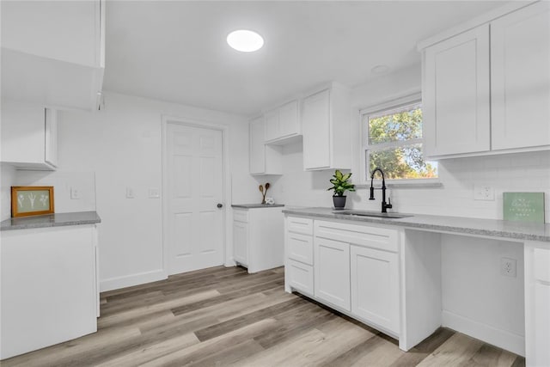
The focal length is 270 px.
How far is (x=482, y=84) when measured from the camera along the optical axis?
1.84m

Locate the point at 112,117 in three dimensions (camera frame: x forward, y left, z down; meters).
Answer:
(3.18, 1.91, -0.78)

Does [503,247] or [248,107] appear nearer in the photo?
[503,247]

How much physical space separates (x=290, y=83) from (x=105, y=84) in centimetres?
200

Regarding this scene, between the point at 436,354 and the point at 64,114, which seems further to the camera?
the point at 64,114

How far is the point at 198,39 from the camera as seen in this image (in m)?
2.10

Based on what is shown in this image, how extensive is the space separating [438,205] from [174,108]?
3.25 m

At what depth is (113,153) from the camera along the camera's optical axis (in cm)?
319

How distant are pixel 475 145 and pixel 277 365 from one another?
2.00m

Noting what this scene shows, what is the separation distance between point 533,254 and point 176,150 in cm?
365

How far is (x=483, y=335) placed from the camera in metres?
2.02

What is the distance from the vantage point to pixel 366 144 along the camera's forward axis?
3.07 meters

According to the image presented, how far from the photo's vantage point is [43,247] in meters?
1.95

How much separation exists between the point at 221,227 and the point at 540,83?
365 cm

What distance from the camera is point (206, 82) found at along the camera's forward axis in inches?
116

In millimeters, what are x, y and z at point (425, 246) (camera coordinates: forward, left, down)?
(2102, -1170, 487)

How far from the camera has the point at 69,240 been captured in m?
2.05

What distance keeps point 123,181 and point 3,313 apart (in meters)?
1.69

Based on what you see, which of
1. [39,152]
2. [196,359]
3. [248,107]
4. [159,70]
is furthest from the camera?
[248,107]

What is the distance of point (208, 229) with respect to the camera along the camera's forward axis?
13.0 feet

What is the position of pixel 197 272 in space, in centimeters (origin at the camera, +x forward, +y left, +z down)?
(374, 108, 122)

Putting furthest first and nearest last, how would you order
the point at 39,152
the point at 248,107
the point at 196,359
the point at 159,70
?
1. the point at 248,107
2. the point at 159,70
3. the point at 39,152
4. the point at 196,359
